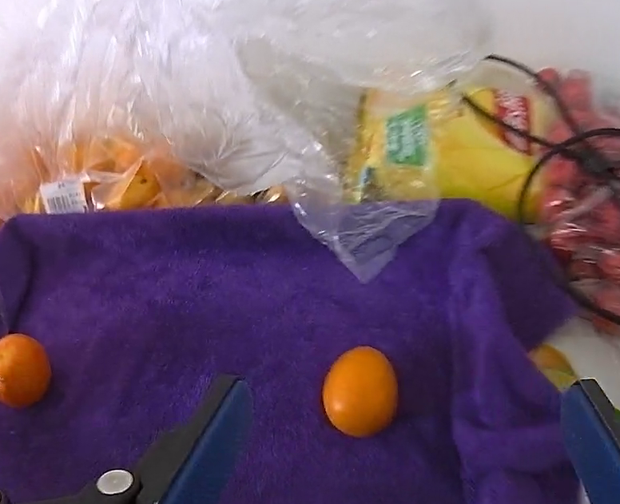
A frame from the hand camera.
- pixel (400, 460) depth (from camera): 19.8cm.
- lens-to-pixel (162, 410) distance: 23.5cm.
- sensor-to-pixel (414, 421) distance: 20.9cm.
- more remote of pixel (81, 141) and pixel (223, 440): Pixel (81, 141).
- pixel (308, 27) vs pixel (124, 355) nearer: Pixel (308, 27).
